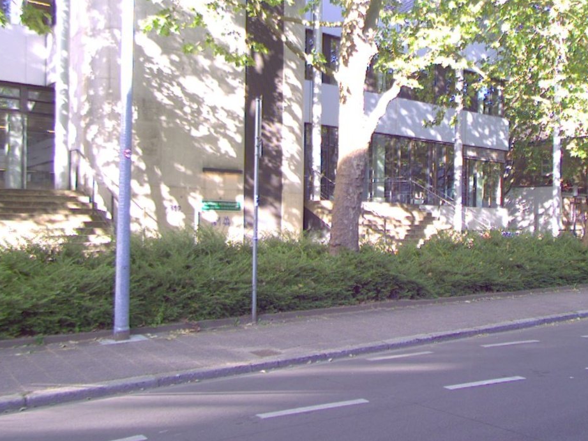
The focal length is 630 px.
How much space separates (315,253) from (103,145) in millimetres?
7909

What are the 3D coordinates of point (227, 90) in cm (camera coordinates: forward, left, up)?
(1838, 187, 357)

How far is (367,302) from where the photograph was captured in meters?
10.8

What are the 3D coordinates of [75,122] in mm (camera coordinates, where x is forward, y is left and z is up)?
(17655, 5888, 2551)

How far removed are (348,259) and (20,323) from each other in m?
5.34

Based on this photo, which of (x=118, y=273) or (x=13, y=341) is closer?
(x=13, y=341)

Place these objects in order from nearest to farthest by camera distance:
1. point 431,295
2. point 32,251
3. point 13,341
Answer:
point 13,341 → point 32,251 → point 431,295

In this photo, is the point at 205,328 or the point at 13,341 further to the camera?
the point at 205,328

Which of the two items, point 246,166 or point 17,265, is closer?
point 17,265

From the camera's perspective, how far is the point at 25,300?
7.85 m

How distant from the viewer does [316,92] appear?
21.5 m

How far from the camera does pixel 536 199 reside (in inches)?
1675

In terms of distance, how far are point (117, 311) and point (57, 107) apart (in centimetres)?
1011

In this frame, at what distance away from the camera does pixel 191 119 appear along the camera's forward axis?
17790 millimetres

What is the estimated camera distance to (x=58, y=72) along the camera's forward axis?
1673cm

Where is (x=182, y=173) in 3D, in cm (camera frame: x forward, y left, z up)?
(1763, 300, 122)

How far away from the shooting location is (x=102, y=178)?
1527 centimetres

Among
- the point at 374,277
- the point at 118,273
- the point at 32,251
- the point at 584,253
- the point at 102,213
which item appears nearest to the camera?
the point at 118,273

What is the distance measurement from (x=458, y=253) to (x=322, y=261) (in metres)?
3.70

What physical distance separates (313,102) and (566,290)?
423 inches

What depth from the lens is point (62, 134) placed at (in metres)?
16.7

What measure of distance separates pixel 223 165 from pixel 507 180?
1088 inches

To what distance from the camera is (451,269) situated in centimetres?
1263
